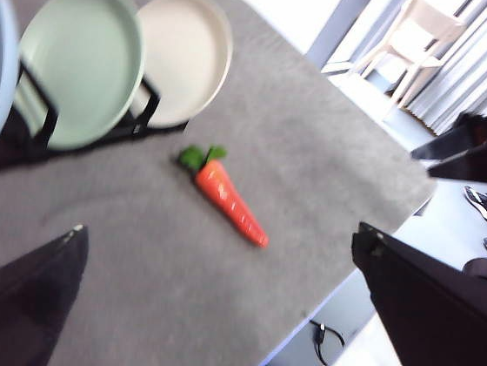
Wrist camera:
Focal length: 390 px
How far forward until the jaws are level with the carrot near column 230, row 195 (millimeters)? roughly 385 mm
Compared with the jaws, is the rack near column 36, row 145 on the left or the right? left
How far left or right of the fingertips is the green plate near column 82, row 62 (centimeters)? 17.9 cm to the left
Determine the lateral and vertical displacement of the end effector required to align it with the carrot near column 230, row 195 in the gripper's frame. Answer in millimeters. 10 mm to the right, 172 mm down
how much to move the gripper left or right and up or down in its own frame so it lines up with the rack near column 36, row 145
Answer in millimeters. 220 mm to the left, 78 mm down
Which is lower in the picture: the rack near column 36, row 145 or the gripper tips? the gripper tips
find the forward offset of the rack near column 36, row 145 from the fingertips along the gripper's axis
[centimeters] roughly 32.9 cm
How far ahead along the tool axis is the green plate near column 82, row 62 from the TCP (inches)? roughly 15.8 in
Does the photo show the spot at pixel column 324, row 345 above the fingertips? no
